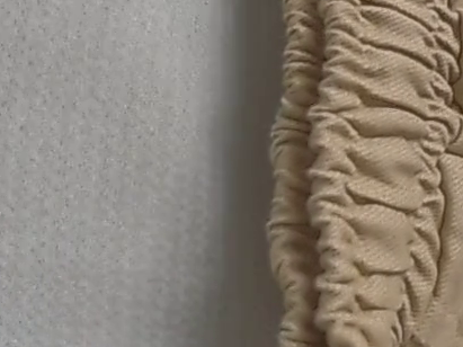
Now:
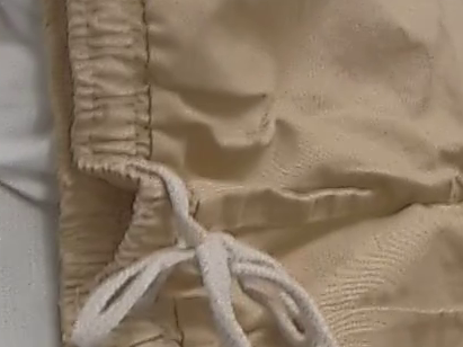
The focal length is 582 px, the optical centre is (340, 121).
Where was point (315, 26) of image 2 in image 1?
out of view
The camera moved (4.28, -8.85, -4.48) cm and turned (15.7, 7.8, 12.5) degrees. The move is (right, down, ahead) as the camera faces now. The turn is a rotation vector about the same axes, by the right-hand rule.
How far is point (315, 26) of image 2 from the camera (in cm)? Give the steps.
Same point in image 1: out of view, so can't triangulate
Depth by eye ≈ 32.4 cm
